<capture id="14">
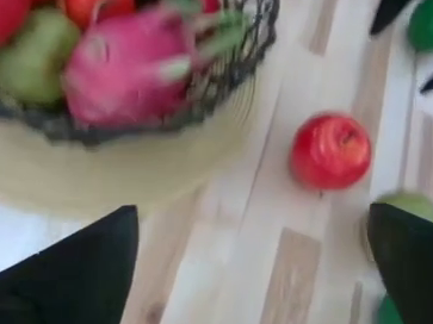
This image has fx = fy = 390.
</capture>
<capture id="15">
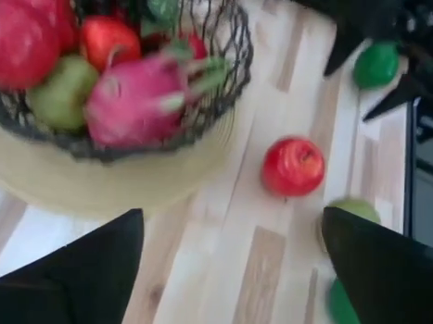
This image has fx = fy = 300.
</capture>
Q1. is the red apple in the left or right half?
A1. right

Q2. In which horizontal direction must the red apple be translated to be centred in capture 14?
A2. left

